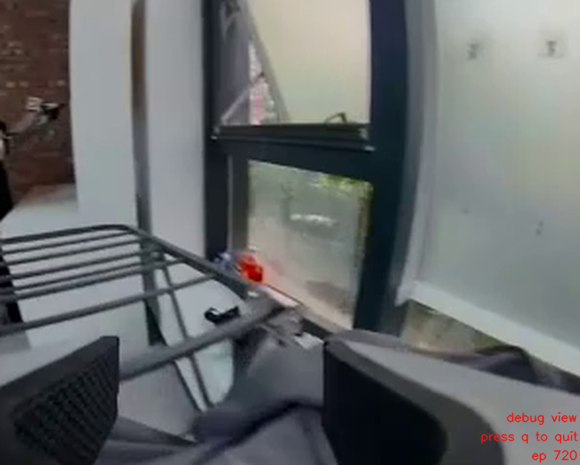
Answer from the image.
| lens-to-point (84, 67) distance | 34.0 inches |
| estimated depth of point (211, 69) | 45.1 inches |
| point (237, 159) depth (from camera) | 51.7 inches |
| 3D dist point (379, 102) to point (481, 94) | 7.7 inches |
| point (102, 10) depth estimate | 32.5 inches |
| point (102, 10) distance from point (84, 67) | 10.0 inches |
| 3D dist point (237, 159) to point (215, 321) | 28.3 inches |
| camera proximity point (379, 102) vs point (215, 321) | point (379, 102) |
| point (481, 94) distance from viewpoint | 19.9 inches |
